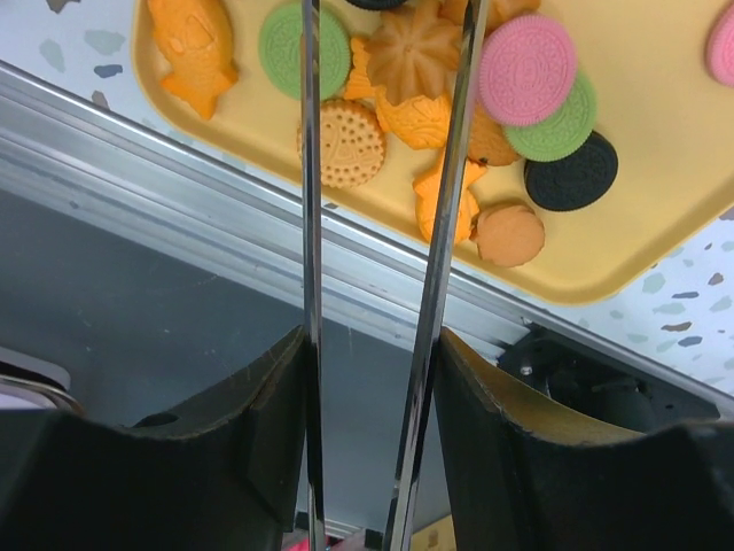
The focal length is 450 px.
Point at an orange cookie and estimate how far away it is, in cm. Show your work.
Location: (352, 137)
Edges: (353, 101), (353, 186)
Apparent size = 186 - 101 = 85 px
Real size: about 4.6 cm
Depth = focal length * real size / apparent size = 450 * 4.6 / 85 = 24.4 cm
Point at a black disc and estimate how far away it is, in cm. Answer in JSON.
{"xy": [567, 184], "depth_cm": 23.7}
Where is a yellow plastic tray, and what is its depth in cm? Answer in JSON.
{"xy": [663, 111], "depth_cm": 21.9}
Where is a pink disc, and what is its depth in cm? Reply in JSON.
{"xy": [529, 66], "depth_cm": 19.1}
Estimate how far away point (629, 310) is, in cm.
32.0
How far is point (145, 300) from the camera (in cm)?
35.2
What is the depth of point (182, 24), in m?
0.20
